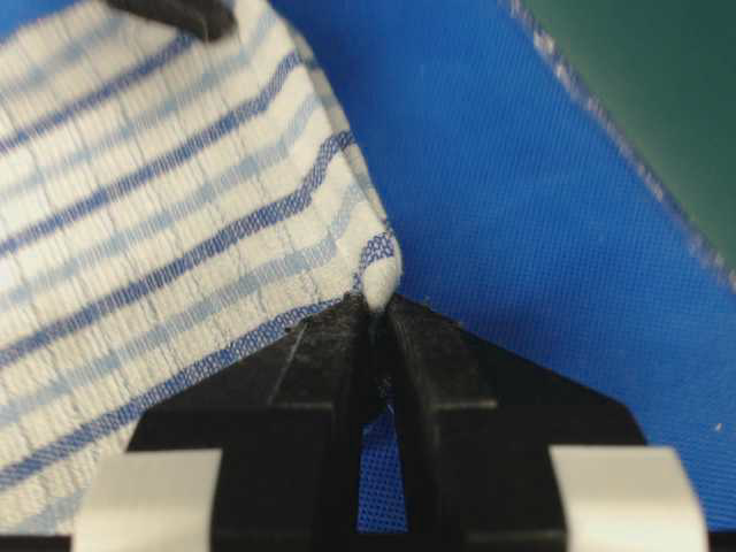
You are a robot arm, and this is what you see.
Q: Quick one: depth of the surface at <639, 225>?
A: 20.3 cm.
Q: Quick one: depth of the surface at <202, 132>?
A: 19.6 cm.
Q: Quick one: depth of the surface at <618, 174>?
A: 20.7 cm.
